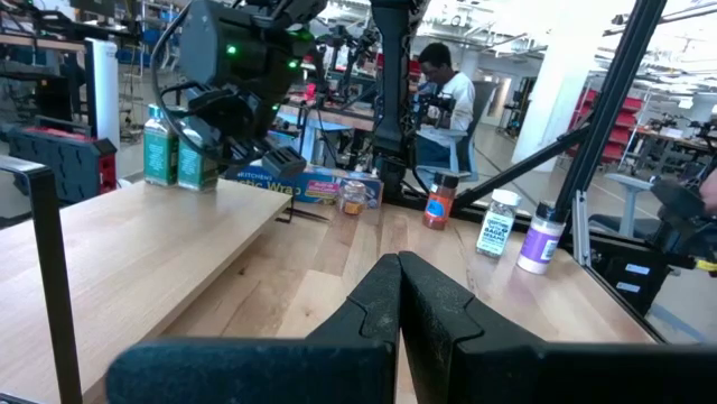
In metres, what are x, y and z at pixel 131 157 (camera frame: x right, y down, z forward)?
(-1.878, -0.394, 2.950)

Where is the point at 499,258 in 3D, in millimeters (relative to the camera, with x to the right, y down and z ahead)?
(231, 88, 606)

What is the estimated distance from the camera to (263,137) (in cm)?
44.0

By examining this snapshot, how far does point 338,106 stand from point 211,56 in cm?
194.8

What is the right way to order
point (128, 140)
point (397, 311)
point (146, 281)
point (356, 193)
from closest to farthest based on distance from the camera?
1. point (397, 311)
2. point (146, 281)
3. point (356, 193)
4. point (128, 140)

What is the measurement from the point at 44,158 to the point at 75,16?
186.8cm

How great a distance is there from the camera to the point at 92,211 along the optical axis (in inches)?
15.62

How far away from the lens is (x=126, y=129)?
3.372 metres

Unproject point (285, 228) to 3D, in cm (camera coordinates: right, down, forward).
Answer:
(-11.6, 3.4, 55.6)

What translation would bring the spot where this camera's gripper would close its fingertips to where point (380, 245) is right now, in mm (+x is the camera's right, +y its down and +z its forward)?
(20, 42, 455)

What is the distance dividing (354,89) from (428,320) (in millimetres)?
2579

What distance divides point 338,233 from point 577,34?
4.025 metres

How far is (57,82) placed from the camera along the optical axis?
2618 mm

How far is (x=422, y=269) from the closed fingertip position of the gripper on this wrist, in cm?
2.2

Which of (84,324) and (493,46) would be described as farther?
(493,46)

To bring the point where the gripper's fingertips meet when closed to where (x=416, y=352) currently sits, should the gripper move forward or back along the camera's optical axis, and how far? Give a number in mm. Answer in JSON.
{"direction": "back", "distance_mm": 28}

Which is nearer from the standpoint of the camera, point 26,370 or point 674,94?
point 26,370

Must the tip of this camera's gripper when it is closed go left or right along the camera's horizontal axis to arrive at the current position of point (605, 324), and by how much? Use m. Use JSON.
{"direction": "right", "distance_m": 0.310}

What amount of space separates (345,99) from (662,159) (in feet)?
12.203

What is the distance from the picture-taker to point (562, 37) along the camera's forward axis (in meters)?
3.556

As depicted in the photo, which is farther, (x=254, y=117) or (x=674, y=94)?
(x=674, y=94)

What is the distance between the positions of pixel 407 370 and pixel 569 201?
0.557m

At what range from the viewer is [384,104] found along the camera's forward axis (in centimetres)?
67.2

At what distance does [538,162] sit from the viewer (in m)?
0.709

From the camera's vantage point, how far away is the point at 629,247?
0.745m

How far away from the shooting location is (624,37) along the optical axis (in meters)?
0.609

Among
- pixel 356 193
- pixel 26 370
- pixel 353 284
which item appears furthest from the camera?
pixel 356 193
